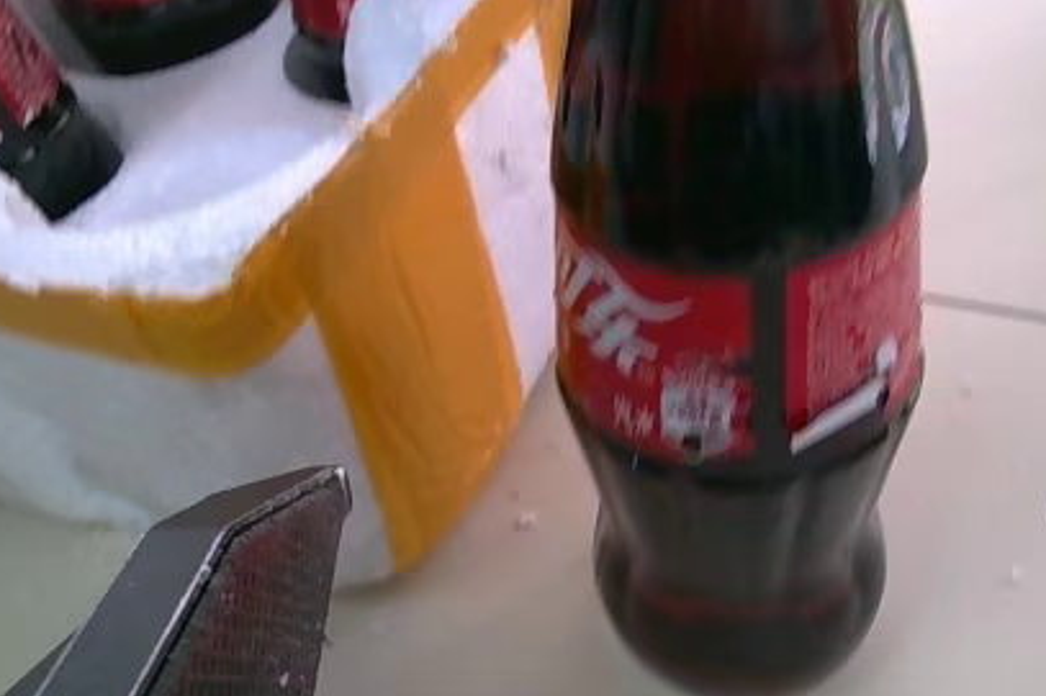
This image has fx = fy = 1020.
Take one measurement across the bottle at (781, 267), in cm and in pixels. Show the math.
Real size ~ 5.1 cm
Endpoints: (556, 267), (921, 267)
Size in pixels = 921 - 556 = 365 px
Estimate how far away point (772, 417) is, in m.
0.143
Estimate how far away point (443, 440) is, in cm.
21.4
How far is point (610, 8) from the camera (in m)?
0.117
